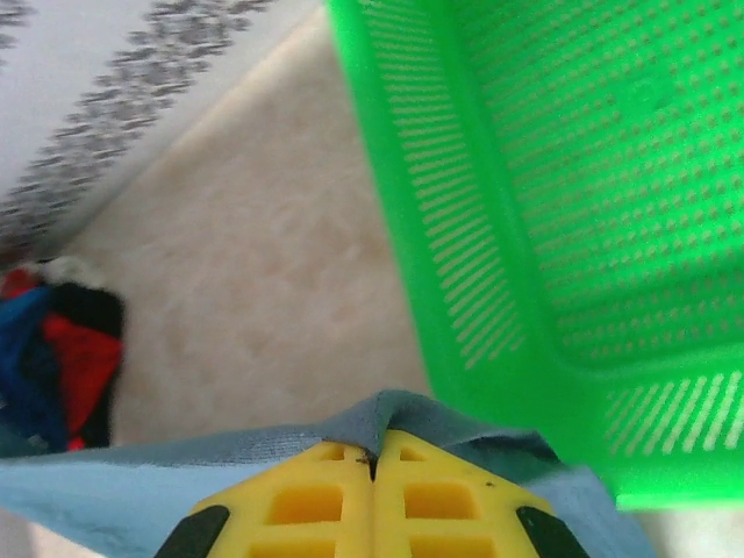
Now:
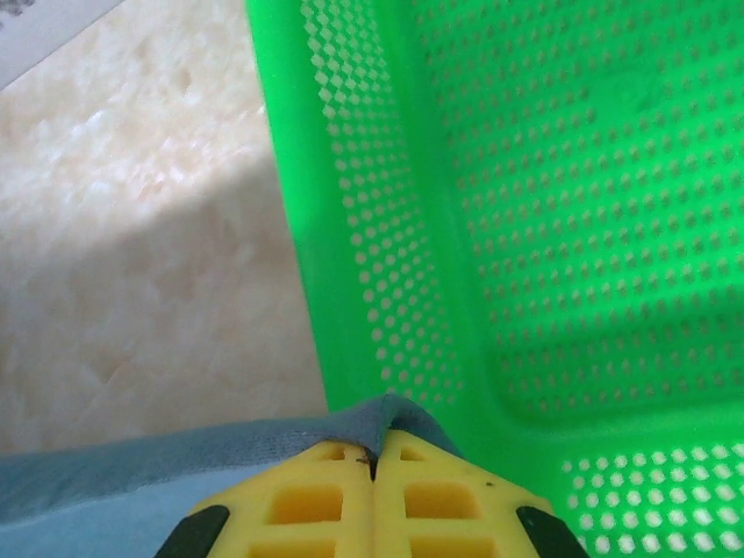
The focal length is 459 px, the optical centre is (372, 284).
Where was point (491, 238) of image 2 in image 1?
[542, 223]
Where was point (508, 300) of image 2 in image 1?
[560, 270]
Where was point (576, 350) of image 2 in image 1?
[617, 306]
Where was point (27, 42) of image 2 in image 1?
[186, 110]
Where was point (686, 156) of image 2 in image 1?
[699, 141]
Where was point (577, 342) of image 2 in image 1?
[617, 299]
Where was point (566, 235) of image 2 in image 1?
[603, 215]
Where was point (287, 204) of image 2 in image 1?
[385, 213]
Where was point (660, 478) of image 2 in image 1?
[688, 399]
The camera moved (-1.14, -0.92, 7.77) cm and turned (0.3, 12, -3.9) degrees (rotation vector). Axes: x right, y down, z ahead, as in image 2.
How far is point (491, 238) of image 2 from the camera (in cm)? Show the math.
Match in image 1: (542, 223)
Lens distortion: small
Without the rotation = (542, 223) rotated by (-0.3, -12, 3.9) degrees = (443, 237)
Disparity in x = 443 - 491 = -48 px
Pixels from centre = 443 - 372 = 71 px
Depth = (focal length * move right - pixels from centre * move ahead) / disparity = (459 * (-1.14) - 71 * 7.77) / (-48) = (-523.26 - 551.67) / (-48) = -1074.93 / (-48) = 22.4 cm
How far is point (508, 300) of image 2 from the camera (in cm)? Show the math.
Match in image 1: (560, 270)
Lens distortion: small
Without the rotation = (560, 270) rotated by (-0.3, -12, 3.9) degrees = (456, 282)
Disparity in x = 456 - 508 = -52 px
Pixels from centre = 456 - 372 = 84 px
Depth = (focal length * move right - pixels from centre * move ahead) / disparity = (459 * (-1.14) - 84 * 7.77) / (-52) = (-523.26 - 652.68) / (-52) = -1175.94 / (-52) = 22.6 cm
